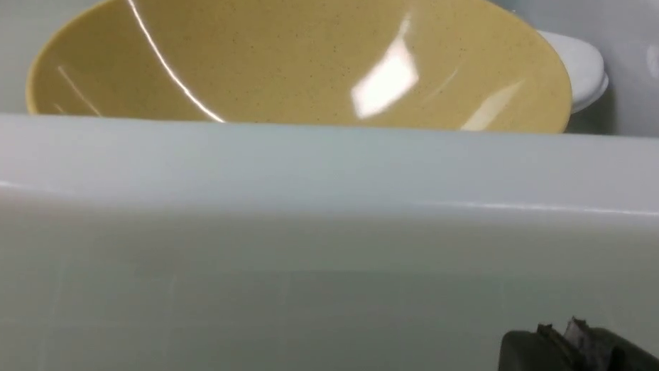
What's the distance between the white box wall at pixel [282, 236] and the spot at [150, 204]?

2.7 centimetres

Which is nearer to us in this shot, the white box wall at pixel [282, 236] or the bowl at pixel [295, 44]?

The white box wall

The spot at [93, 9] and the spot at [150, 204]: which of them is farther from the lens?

The spot at [93, 9]

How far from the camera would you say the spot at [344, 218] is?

12.7 centimetres

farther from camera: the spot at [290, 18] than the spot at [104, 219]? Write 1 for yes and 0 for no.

1

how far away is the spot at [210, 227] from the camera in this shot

13.0 centimetres

